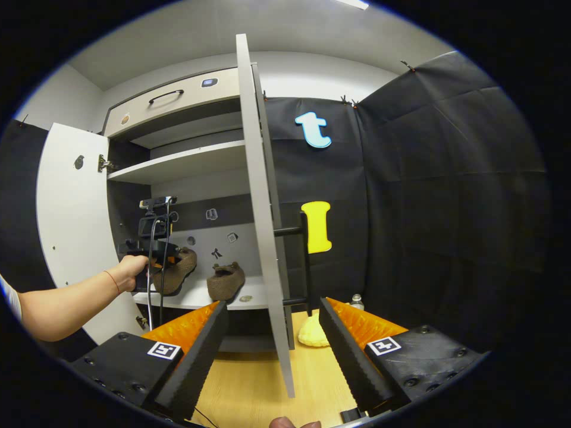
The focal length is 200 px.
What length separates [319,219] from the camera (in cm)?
108.0

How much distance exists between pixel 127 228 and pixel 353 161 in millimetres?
1250

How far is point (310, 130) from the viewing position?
3.505 ft

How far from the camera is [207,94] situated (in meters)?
0.38

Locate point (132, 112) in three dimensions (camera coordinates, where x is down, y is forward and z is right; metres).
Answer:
(-0.361, 0.353, -0.450)

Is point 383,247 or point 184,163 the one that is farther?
point 383,247

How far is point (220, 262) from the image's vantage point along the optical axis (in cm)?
71.1

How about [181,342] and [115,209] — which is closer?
[181,342]

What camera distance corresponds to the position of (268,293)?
0.562ft

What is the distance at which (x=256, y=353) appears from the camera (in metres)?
0.52

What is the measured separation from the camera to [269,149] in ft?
1.31

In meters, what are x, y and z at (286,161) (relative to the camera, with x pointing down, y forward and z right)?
(-0.338, 1.044, 0.012)

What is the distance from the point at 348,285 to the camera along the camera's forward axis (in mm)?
1120

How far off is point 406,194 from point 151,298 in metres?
1.20

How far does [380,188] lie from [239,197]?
0.81 meters

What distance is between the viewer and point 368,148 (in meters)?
1.09

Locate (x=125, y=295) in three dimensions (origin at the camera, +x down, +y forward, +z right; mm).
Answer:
(285, 381, -487)

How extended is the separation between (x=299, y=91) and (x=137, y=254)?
1422 mm

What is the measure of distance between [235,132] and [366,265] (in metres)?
1.15

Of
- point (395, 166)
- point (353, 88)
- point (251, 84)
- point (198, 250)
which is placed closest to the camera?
point (251, 84)

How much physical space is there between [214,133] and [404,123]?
3.039 feet

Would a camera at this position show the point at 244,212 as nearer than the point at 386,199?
Yes

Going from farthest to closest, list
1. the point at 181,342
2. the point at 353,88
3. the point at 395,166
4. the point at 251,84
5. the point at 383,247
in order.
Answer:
1. the point at 353,88
2. the point at 383,247
3. the point at 395,166
4. the point at 251,84
5. the point at 181,342
